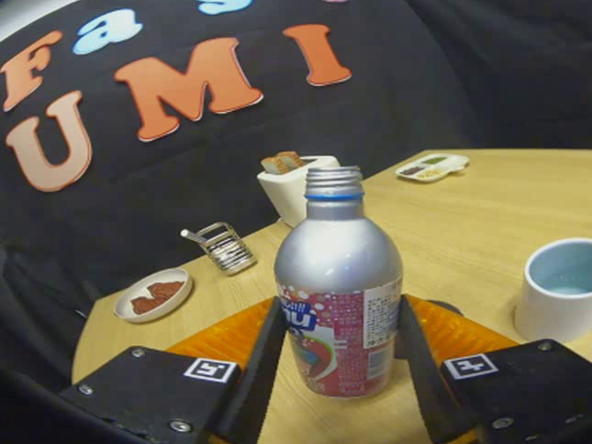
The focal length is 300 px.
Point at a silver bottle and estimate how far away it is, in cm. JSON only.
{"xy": [337, 264], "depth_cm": 11.6}
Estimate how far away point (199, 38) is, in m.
0.629
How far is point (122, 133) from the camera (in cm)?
60.2
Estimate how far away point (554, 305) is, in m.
0.140
